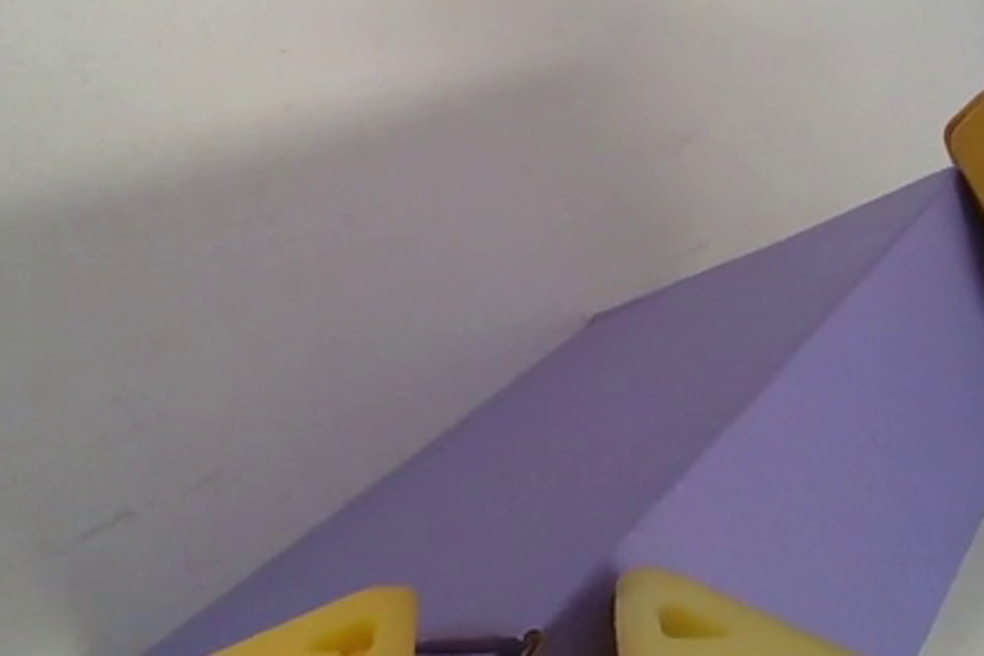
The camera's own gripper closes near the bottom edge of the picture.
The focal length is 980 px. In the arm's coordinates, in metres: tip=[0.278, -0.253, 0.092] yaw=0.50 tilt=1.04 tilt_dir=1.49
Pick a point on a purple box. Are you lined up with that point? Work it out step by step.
Purple box: at (788, 428)
Spot straight below the gripper: (520, 634)
Error right in the picture ~ 0.033 m
Error up in the picture ~ 0.023 m
Picture right, in the arm's axes = (cos(yaw), sin(yaw)) = (cos(0.50), sin(0.50)) = (0.878, 0.479)
Picture up, in the arm's axes = (-sin(yaw), cos(yaw)) = (-0.479, 0.878)
Move = error right * picture right + error up * picture up = 0.033 * (0.878, 0.479) + 0.023 * (-0.479, 0.878) = (0.018, 0.036) m
New position = tip + move = (0.278, -0.253) + (0.018, 0.036) = (0.296, -0.217) m
Length of the move = sqrt(0.018**2 + 0.036**2) = 0.040 m
Lined up (within 0.02 m)? 0.040 >= 0.02, so no
